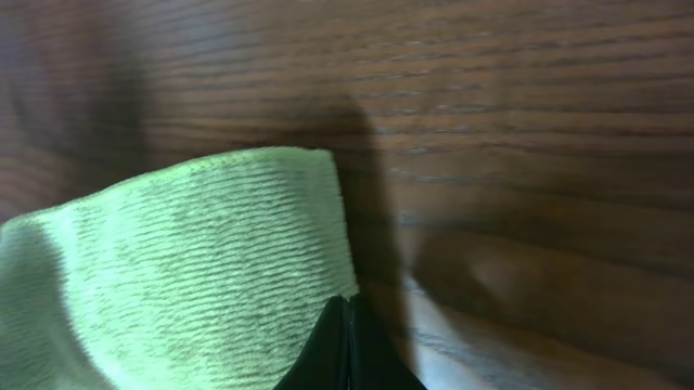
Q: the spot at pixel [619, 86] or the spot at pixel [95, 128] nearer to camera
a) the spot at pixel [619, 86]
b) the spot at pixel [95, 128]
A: a) the spot at pixel [619, 86]
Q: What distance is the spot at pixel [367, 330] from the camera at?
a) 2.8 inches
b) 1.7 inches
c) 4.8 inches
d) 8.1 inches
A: a) 2.8 inches
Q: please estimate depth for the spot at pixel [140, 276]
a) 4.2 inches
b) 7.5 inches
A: a) 4.2 inches
